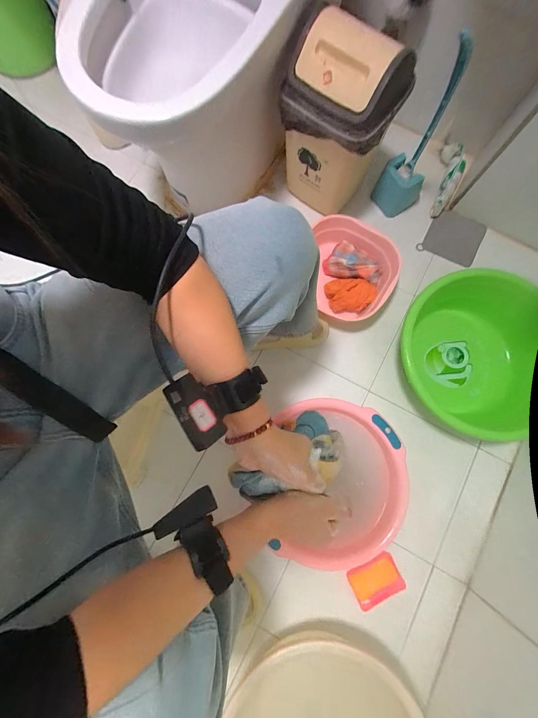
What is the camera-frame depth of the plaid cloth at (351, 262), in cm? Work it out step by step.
Edges: (322, 263), (379, 270)
Actual size across the view ≈ 15.5 cm
Apparent size = √((379 − 322)² + (270 − 263)²) = 57 px
Focal length ≈ 290 px
Distance = focal length × actual size / apparent size = 290 × 15.5 / 57 = 78.9 cm
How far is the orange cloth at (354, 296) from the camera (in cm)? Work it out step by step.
Edges: (324, 293), (377, 293)
Actual size across the view ≈ 14.5 cm
Apparent size = 377 − 324 = 53 px
Distance = focal length × actual size / apparent size = 290 × 14.5 / 53 = 79.3 cm
